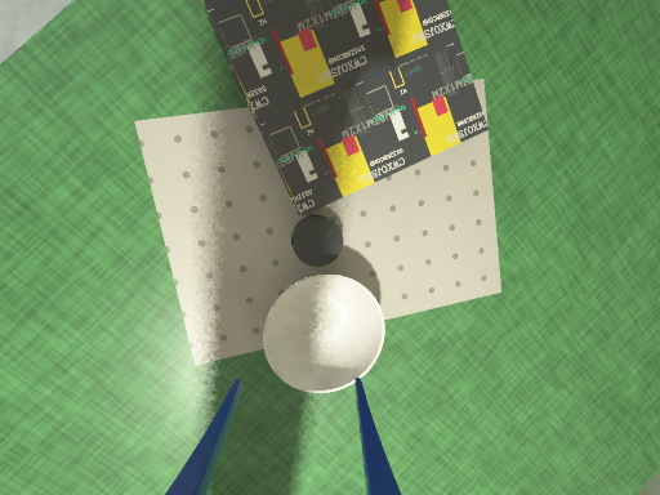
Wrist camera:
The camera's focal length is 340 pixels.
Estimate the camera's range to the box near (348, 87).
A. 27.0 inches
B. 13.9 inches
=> B. 13.9 inches
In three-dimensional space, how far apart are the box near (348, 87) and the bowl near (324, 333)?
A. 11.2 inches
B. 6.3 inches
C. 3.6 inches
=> A. 11.2 inches
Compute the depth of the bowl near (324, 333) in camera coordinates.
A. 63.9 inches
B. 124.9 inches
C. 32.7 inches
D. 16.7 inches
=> D. 16.7 inches
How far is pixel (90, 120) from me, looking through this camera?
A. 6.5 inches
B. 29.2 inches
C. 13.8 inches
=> C. 13.8 inches
